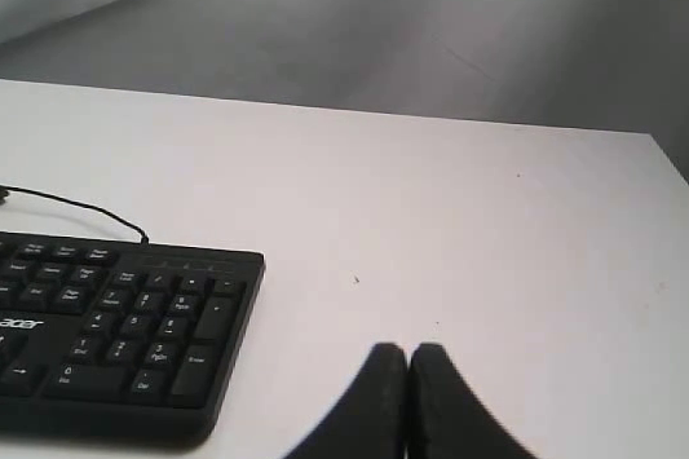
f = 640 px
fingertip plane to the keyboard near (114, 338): 20.1 cm
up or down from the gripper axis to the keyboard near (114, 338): Down
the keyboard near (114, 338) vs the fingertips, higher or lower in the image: Higher
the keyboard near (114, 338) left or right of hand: Left
